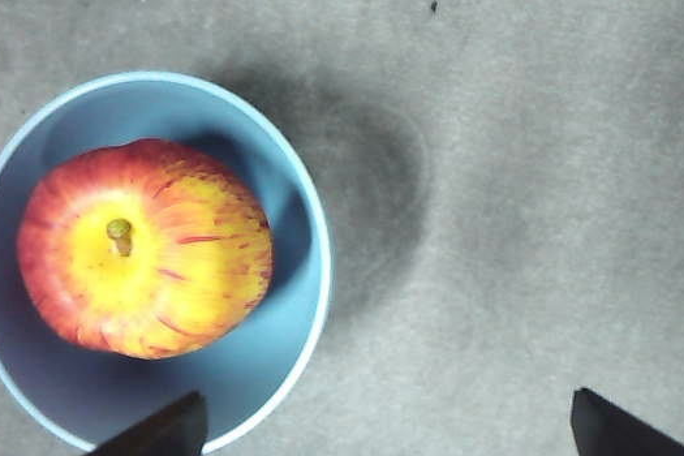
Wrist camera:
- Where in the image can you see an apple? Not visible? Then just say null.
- [146, 248]
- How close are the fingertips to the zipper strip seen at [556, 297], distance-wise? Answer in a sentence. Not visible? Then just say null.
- null
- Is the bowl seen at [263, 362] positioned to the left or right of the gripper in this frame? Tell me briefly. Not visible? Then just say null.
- Left, as far as I can tell.
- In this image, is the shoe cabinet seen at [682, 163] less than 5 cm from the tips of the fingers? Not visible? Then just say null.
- null
